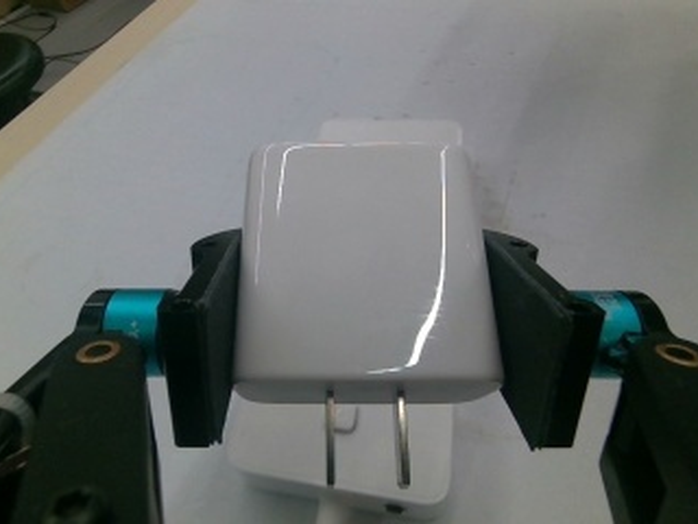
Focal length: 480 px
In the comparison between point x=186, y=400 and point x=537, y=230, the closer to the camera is point x=186, y=400.
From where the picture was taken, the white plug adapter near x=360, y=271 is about 9.3 centimeters away.
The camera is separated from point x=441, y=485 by 17.2 centimeters.
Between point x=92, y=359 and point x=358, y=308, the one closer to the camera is point x=92, y=359.
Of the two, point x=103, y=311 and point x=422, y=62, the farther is point x=422, y=62.
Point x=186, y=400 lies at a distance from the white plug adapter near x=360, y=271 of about 4.0 centimeters.
